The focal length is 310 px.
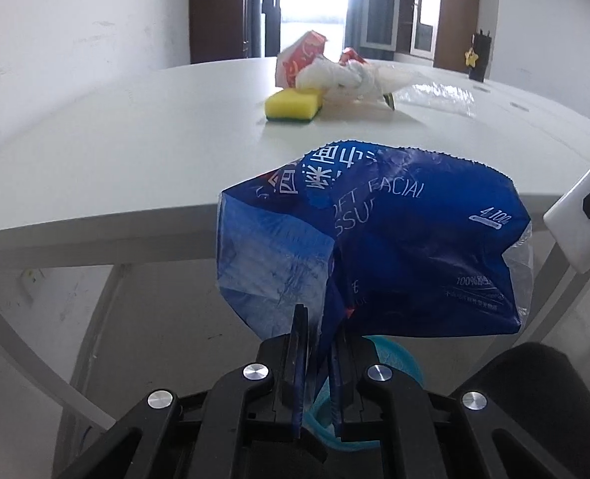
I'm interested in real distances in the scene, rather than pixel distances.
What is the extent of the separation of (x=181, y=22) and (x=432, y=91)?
83.67 inches

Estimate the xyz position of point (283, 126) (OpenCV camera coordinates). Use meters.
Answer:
(-0.014, -0.130, 0.336)

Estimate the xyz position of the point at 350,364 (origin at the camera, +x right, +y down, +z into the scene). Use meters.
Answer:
(0.016, 0.037, 0.083)

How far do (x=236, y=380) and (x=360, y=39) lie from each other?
350.3 cm

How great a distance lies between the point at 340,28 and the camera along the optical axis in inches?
112.18

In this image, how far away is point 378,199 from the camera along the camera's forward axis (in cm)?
10.3

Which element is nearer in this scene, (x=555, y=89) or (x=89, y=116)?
(x=89, y=116)

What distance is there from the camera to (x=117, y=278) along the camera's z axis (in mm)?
1075

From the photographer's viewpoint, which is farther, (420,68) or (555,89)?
(555,89)

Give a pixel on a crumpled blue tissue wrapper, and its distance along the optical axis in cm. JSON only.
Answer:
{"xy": [377, 255], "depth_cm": 11.0}

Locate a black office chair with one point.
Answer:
[556,409]

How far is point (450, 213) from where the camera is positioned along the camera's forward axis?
0.364 ft

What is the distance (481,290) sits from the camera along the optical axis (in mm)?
117

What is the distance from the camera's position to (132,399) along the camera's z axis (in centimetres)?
71.8

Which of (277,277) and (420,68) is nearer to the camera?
(277,277)

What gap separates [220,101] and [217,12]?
213.5 centimetres

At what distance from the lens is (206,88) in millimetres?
567

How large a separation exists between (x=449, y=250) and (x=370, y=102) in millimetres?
398

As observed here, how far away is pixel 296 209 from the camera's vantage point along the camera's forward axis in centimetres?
10.8
